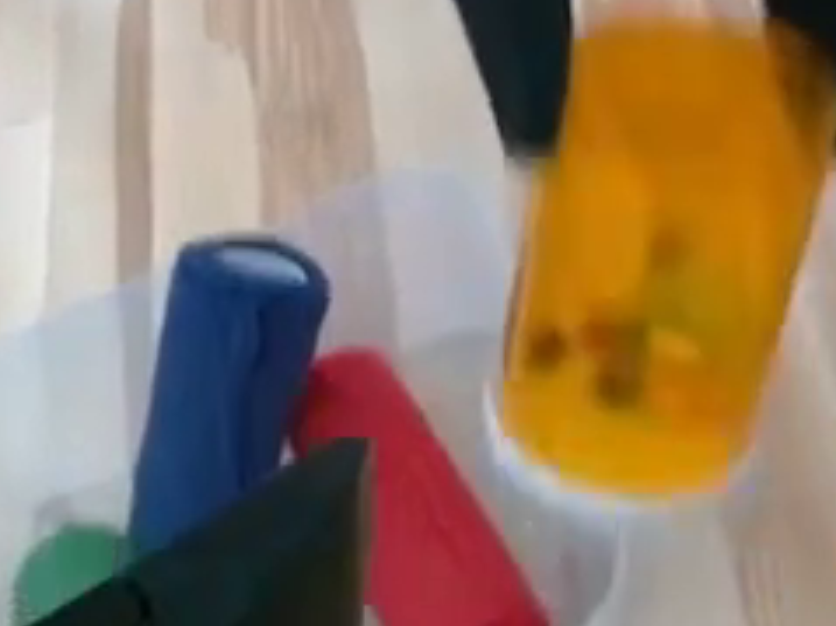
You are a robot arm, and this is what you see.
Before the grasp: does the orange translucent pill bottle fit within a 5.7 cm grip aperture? yes
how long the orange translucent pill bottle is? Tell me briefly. Estimated 6.4 cm.
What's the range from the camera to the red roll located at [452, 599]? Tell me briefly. I'd say 29.2 cm.
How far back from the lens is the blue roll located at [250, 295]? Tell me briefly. The camera is 29.0 cm from the blue roll located at [250, 295].
